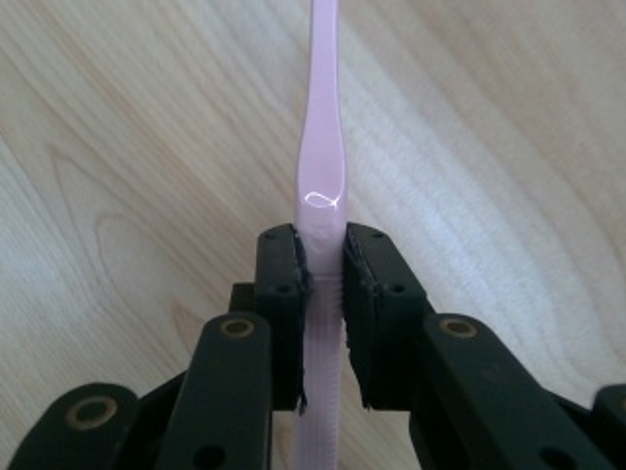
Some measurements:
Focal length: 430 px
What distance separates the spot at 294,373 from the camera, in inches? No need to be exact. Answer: 3
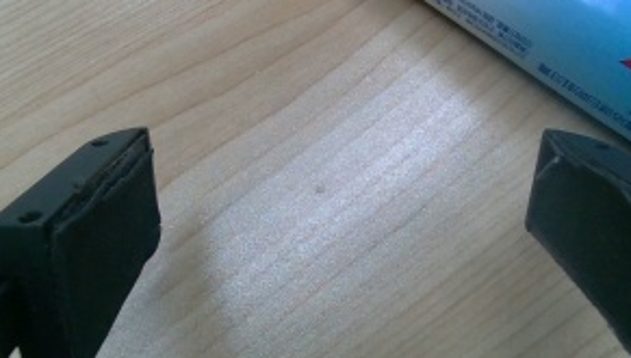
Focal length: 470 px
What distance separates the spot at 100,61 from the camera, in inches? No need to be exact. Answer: 5
